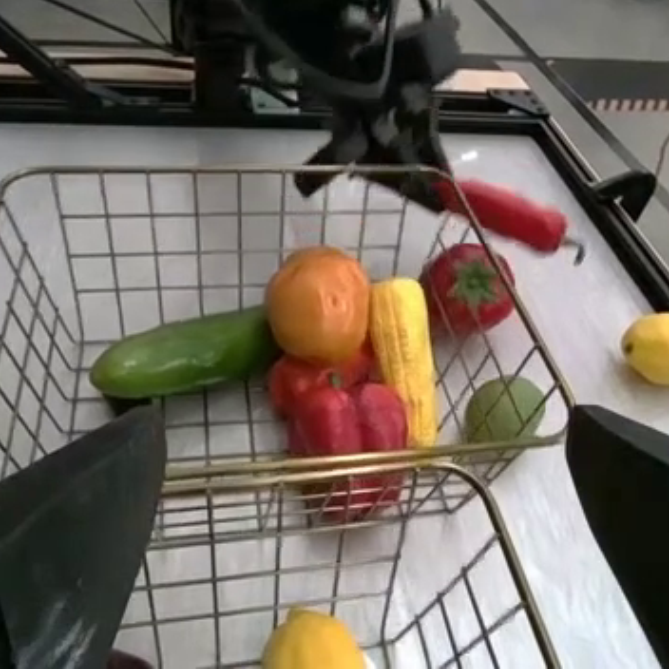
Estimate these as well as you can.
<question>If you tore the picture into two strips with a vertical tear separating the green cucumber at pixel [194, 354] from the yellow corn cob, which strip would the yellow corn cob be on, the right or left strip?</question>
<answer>Right.</answer>
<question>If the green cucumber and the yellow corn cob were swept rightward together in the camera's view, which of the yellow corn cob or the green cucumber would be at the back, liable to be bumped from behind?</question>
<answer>The green cucumber.</answer>
